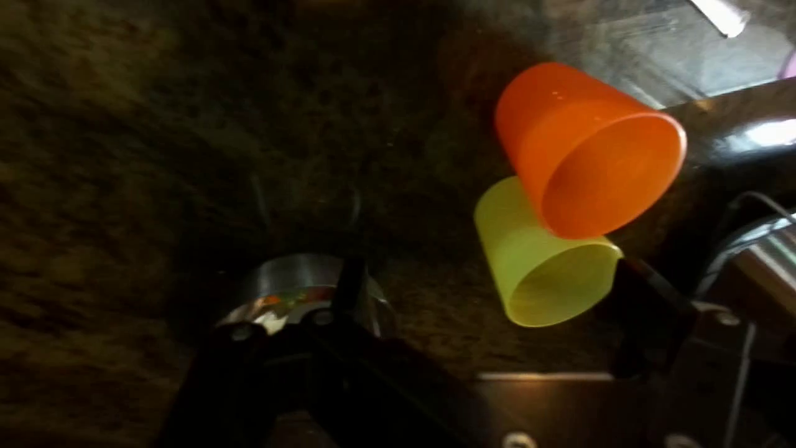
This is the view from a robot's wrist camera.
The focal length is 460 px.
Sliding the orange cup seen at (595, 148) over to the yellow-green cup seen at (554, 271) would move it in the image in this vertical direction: down.
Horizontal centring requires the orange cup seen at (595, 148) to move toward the left.
